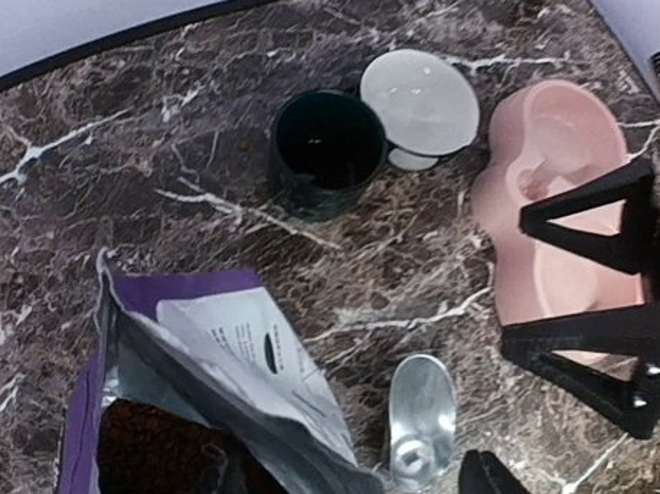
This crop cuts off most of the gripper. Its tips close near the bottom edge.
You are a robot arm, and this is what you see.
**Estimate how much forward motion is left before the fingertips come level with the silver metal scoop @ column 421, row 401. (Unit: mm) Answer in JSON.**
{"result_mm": 204}

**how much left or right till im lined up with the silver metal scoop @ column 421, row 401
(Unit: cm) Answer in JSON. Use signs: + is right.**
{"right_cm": 5.5}

